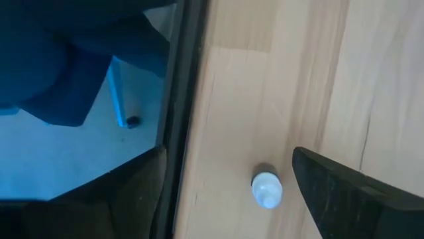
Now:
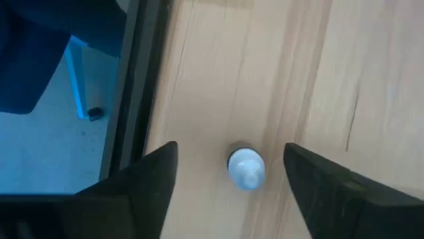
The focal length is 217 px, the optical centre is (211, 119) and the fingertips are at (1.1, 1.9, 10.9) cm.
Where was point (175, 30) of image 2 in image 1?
[206, 68]
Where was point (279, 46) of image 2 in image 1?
[295, 80]
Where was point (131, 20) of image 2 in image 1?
[172, 56]
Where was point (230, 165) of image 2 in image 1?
[253, 186]
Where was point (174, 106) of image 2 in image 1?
[207, 132]
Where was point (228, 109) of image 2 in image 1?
[252, 135]
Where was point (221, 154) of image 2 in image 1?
[246, 173]
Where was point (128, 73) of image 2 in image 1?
[169, 103]
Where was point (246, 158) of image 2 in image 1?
[266, 182]
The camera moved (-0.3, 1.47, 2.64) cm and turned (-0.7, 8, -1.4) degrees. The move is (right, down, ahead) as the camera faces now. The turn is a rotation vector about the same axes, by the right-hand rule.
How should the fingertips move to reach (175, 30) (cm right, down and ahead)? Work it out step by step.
In image 1: (206, 68)
Lens distortion: small
With the camera's turn undone = (206, 68) rotated by (0.7, -8, 1.4) degrees = (177, 64)
Parallax in y = 64 − 30 = 34 px
Pixels from centre = 64 − 119 = -55 px
Depth = (focal length × move down − pixels from centre × move ahead) / parallax = (217 × 1.47 − (-55) × 2.64) / 34 = (318.99 − (-145.2)) / 34 = 464.19 / 34 = 13.7 cm
Right of the camera = (x − centre x) × depth / focal length = (175 − 211) × 13.7 / 217 = -2.3 cm
Down from the camera = (y − centre y) × depth / focal length = (30 − 119) × 13.7 / 217 = -5.6 cm
From the fingertips = (right, down, depth) − fingertips = (-2.3, -5.6, 13.7) − (1.1, 1.9, 10.9) = (-3.4, -7.5, 2.8) cm
If I closed now, would that point be between the fingertips? no
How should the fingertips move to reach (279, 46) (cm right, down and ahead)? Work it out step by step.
In image 1: (295, 80)
Lens distortion: small
With the camera's turn undone = (295, 80) rotated by (0.7, -8, 1.4) degrees = (263, 81)
Parallax in y = 81 − 46 = 35 px
Pixels from centre = 81 − 119 = -38 px
Depth = (focal length × move down − pixels from centre × move ahead) / parallax = (217 × 1.47 − (-38) × 2.64) / 35 = (318.99 − (-100.32)) / 35 = 419.31 / 35 = 12.0 cm
Right of the camera = (x − centre x) × depth / focal length = (279 − 211) × 12.0 / 217 = 3.8 cm
Down from the camera = (y − centre y) × depth / focal length = (46 − 119) × 12.0 / 217 = -4.0 cm
From the fingertips = (right, down, depth) − fingertips = (3.8, -4.0, 12.0) − (1.1, 1.9, 10.9) = (2.7, -5.9, 1.1) cm
If I closed now, would that point be between the fingertips? no
